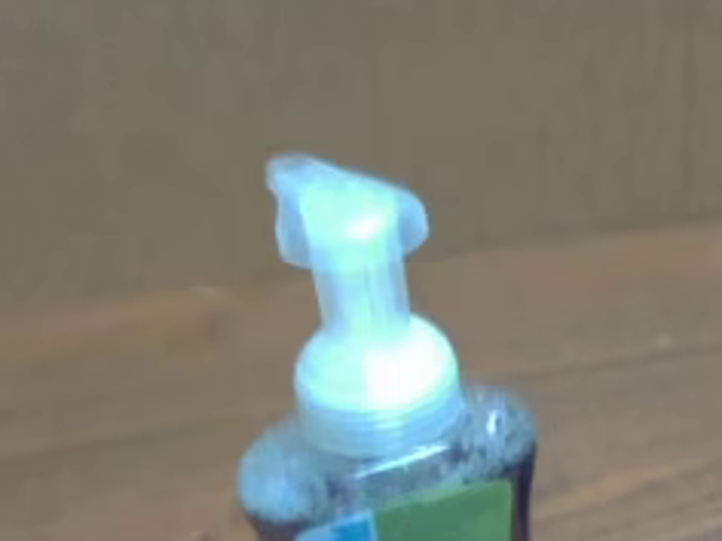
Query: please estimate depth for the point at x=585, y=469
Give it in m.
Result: about 0.400 m
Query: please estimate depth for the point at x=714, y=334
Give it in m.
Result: about 0.486 m
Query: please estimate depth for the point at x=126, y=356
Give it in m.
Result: about 0.561 m
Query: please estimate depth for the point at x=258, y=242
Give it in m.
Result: about 0.624 m
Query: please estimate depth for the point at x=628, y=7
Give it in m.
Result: about 0.572 m
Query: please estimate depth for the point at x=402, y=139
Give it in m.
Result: about 0.601 m
